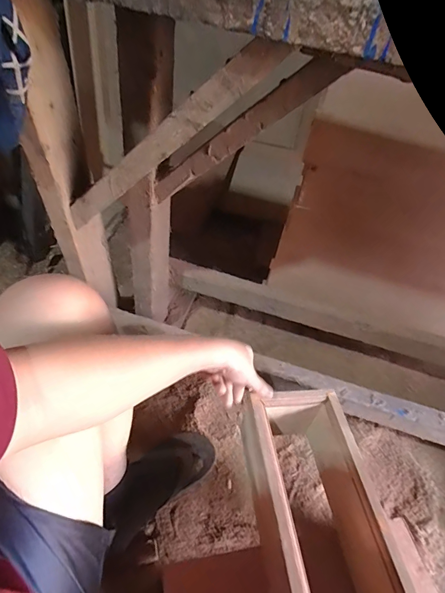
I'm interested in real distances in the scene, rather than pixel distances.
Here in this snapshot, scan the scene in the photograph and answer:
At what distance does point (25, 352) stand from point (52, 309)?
0.084 meters

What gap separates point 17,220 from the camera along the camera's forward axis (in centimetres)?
101.1

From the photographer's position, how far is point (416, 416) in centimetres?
63.0

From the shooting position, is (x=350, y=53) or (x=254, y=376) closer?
(x=350, y=53)

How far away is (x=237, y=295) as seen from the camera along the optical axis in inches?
32.80

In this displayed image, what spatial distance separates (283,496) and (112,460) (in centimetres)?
25.0

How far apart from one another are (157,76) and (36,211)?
71.3 centimetres

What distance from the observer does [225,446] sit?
79.5 cm

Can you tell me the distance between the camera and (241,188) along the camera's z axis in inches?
41.07

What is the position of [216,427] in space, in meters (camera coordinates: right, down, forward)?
(-0.014, 0.297, 0.816)

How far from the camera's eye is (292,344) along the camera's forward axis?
0.963 meters

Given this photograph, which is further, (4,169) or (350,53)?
(4,169)

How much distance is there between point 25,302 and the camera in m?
0.406

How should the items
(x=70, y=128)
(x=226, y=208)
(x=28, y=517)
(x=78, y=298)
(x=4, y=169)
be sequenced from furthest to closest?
(x=226, y=208) → (x=4, y=169) → (x=70, y=128) → (x=78, y=298) → (x=28, y=517)

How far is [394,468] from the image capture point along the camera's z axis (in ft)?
2.564

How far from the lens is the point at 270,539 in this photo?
0.535 meters

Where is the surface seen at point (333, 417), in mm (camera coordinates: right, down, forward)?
(181, 197, 587)

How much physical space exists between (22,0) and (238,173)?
702mm

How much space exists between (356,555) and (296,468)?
0.861 ft

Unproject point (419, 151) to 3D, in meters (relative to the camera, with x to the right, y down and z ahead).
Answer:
(0.360, -0.264, 0.655)

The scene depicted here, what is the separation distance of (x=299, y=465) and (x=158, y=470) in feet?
1.007

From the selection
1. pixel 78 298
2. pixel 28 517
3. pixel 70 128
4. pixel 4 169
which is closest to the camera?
pixel 28 517

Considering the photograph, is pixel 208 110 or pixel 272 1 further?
pixel 208 110
